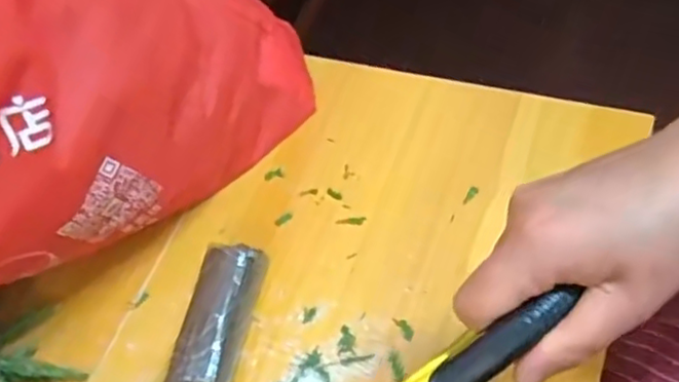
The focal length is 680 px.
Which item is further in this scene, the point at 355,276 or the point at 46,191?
the point at 355,276

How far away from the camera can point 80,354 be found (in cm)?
45.8

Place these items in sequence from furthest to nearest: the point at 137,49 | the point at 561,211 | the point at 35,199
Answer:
the point at 137,49 > the point at 35,199 > the point at 561,211

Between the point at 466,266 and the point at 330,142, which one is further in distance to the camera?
the point at 330,142

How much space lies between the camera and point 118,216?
0.424 metres

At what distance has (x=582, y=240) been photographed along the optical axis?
0.727 ft

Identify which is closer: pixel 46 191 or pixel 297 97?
pixel 46 191

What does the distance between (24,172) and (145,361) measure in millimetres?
148

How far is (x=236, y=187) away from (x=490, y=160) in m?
0.181

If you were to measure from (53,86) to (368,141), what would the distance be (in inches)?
7.97

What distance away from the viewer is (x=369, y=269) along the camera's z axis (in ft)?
1.437

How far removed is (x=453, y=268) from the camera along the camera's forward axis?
0.428 m

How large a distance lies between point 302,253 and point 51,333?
0.553 feet

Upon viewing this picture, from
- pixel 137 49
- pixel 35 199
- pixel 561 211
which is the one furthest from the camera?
pixel 137 49

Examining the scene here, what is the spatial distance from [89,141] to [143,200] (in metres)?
0.054

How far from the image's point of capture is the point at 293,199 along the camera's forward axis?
0.483 metres

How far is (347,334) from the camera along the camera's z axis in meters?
0.415

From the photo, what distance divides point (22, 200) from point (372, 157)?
0.706ft

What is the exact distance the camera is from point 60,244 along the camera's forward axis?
398 millimetres

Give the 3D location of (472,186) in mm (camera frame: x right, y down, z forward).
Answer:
(90, -3, 451)

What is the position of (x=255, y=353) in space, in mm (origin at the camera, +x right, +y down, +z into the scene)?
(-50, 100, 425)

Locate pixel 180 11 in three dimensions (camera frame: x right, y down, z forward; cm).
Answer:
(-9.6, -11.1, 44.6)

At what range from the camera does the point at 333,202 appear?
1.547 feet
